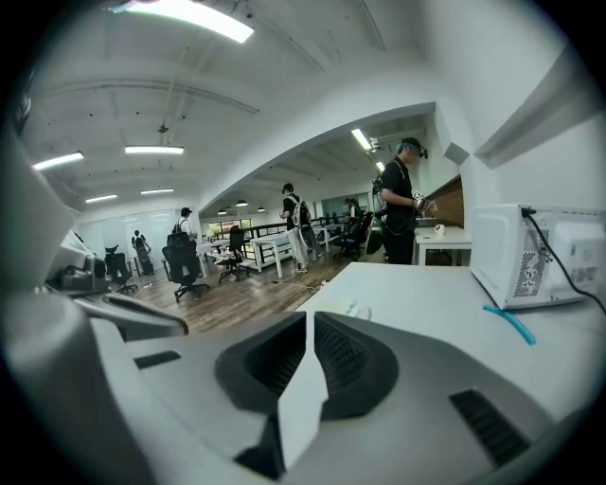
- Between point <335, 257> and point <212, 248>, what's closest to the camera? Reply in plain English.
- Weighing point <335, 257> against point <212, 248> for camera distance, the nearer is point <212, 248>.
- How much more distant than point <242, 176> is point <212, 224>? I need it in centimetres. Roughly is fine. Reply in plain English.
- Point <212, 224> is farther from the camera than point <242, 176> by 215 cm.
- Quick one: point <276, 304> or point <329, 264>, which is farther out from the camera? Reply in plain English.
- Between point <329, 264> and point <276, 304>, the one lying at greater depth is point <329, 264>.
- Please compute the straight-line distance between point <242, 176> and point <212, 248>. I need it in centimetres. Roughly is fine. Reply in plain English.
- The 3D distance between point <242, 176> and point <212, 248> comes to 171 cm.
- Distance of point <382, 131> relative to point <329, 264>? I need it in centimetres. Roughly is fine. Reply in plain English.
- distance from point <329, 264> to point <382, 131> is roughly 364 cm
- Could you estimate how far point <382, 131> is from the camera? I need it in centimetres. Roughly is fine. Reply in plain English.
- From the viewpoint of this photo, point <382, 131> is 288 cm away.
